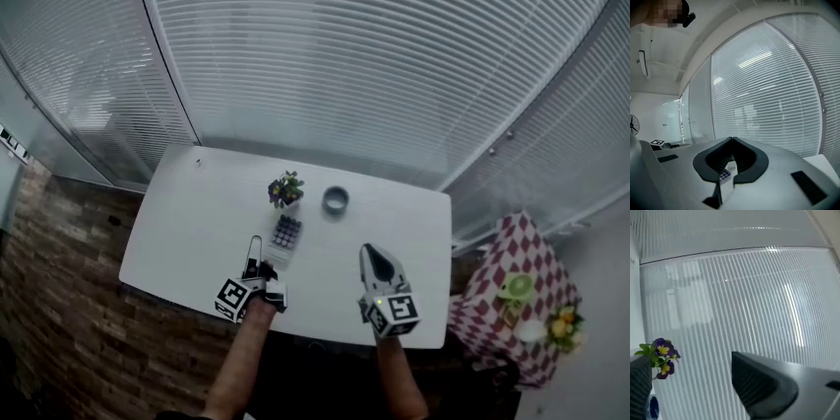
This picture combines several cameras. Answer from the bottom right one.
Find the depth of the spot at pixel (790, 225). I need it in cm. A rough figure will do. 75 centimetres
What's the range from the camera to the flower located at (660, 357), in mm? 236 millimetres
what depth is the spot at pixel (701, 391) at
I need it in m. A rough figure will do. 0.46 metres
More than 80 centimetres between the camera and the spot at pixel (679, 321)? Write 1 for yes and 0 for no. 0
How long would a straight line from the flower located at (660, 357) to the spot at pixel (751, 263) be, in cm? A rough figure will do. 58 centimetres
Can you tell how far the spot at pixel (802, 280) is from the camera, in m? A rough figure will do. 0.71 metres
